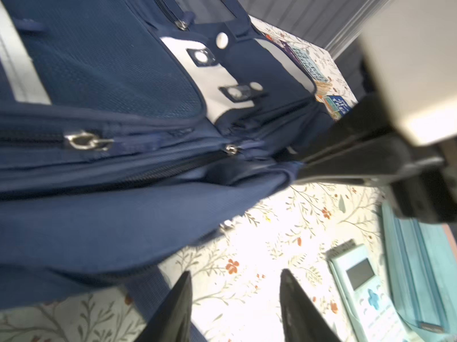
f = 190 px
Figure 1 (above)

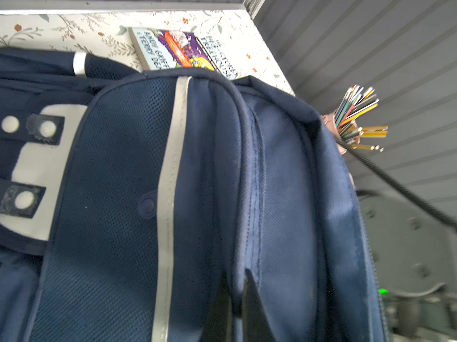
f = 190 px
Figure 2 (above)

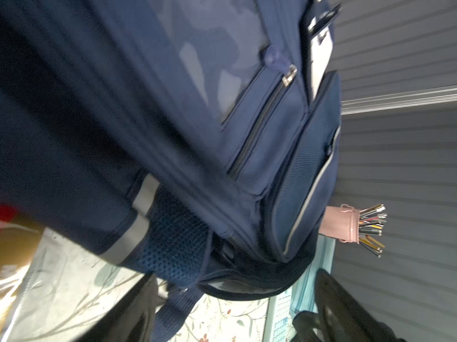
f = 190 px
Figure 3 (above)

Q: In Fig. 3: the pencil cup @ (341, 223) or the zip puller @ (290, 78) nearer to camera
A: zip puller
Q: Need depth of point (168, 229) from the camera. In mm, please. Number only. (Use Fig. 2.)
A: 106
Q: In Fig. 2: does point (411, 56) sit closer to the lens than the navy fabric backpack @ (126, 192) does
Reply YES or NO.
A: NO
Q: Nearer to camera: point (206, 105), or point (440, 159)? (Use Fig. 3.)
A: point (206, 105)
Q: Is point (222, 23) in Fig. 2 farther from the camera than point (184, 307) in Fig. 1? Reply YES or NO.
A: YES
